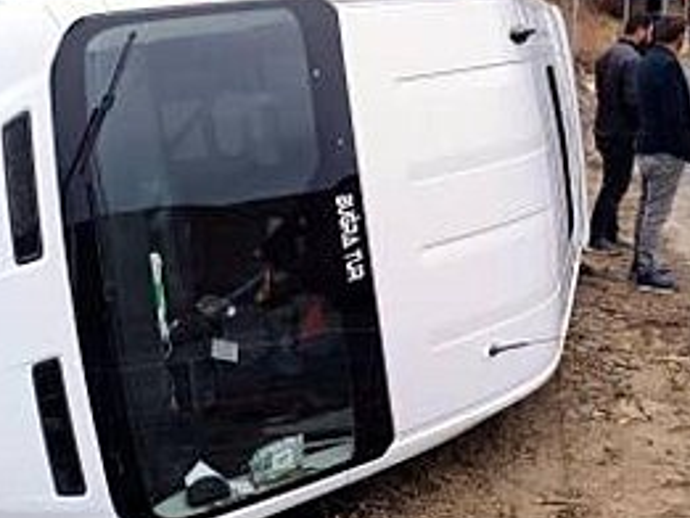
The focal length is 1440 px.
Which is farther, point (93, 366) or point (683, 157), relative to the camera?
point (683, 157)

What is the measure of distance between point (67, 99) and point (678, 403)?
3717 millimetres

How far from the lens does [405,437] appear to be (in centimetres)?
487

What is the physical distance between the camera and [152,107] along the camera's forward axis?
13.7 ft

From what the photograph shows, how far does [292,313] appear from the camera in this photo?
4.39 metres

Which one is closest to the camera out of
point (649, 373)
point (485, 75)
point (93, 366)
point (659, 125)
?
point (93, 366)

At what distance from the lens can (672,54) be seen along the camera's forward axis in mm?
8423

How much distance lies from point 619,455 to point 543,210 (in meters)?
1.10

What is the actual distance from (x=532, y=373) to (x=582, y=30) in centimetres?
2196

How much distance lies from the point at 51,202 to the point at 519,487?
249 centimetres

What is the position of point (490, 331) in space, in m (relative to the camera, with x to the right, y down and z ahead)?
(0.52, 0.26, 5.25)

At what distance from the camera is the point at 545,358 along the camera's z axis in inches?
235

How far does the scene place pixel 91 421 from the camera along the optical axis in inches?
154

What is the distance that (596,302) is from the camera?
831cm

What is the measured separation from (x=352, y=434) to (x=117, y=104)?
4.33 ft

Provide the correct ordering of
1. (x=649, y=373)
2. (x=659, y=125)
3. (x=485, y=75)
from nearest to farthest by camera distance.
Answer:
(x=485, y=75)
(x=649, y=373)
(x=659, y=125)

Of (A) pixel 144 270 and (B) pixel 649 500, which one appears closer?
(A) pixel 144 270

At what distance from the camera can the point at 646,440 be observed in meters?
6.21

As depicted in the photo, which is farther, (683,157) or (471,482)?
(683,157)

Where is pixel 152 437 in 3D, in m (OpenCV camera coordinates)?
(-0.54, 0.50, 4.06)

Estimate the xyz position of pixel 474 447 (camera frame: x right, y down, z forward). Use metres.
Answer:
(0.53, 0.77, 5.92)

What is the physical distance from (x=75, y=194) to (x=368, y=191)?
3.40 feet

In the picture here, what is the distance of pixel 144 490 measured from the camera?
4.03 metres
